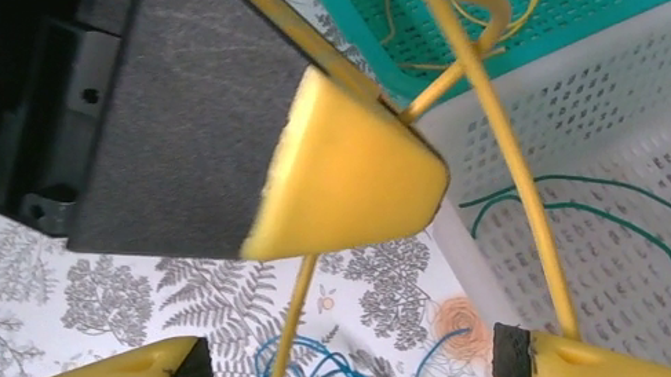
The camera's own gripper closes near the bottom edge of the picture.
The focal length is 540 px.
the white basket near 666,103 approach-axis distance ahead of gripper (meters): 0.32
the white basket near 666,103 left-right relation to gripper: right
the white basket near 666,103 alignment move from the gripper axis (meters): 0.24 right; 0.07 down
